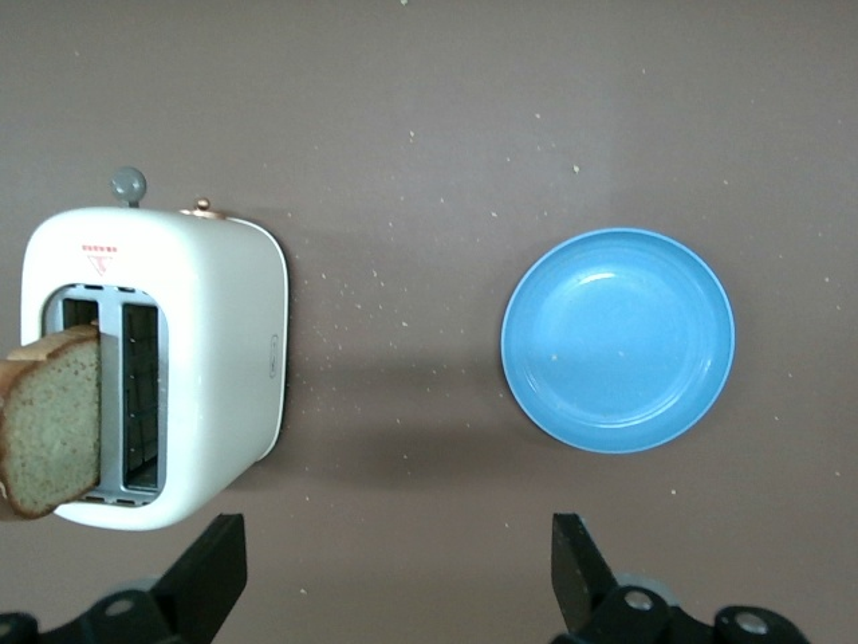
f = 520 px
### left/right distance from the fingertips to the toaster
The off-center distance of the toaster from the gripper centerline is 143 mm left.

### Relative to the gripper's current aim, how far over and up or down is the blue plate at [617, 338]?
Depth aside, aligning with the blue plate needs a move of 175 mm right and 26 mm up.

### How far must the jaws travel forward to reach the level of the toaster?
The approach depth from the fingertips to the toaster is about 180 mm.

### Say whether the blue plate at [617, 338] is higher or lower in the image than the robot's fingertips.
In the image, the blue plate at [617, 338] appears higher than the robot's fingertips.

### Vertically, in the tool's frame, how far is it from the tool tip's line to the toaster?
According to the wrist camera, the toaster sits relative to the claw's center line at 23 mm up.

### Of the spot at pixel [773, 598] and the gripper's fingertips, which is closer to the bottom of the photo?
The spot at pixel [773, 598] is nearer the bottom of the photo than the gripper's fingertips.

